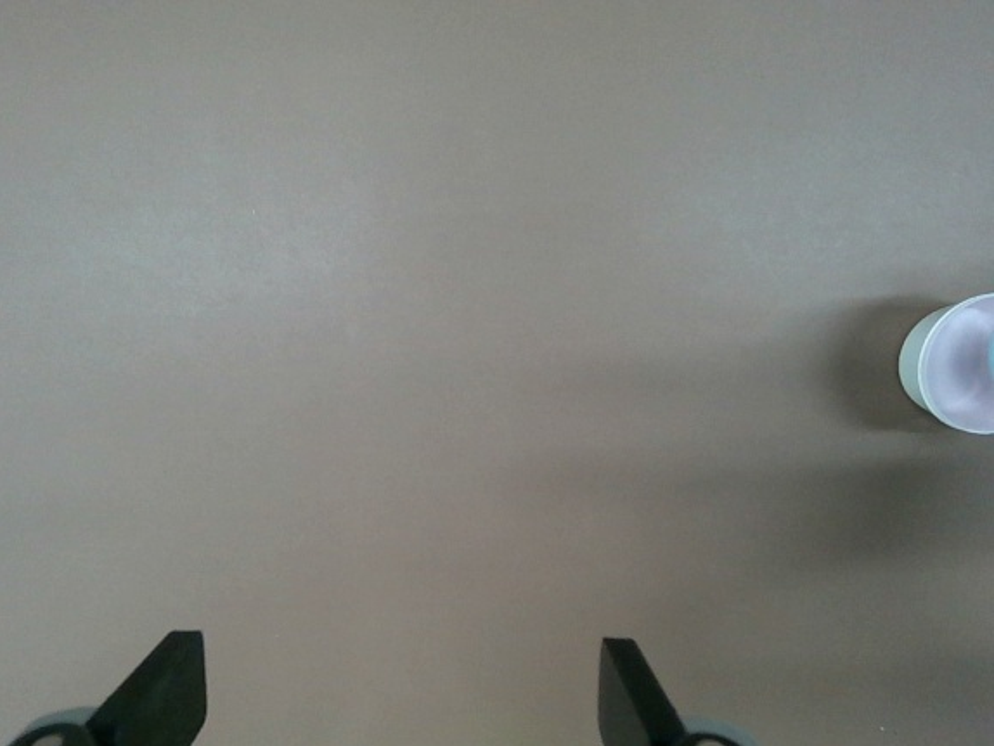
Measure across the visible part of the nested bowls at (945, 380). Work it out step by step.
True size: about 9.7 cm
Opposite edges: (945, 308), (945, 424)
Size in pixels = 424 - 308 = 116 px
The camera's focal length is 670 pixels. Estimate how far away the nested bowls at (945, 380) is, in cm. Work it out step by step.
Depth = focal length * true size / size in pixels = 670 * 9.7 / 116 = 56.0 cm
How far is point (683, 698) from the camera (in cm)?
65.3
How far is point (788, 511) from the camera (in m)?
0.625
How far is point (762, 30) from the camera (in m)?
0.560
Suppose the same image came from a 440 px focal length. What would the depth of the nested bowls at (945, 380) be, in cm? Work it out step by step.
Depth = focal length * true size / size in pixels = 440 * 9.7 / 116 = 36.8 cm
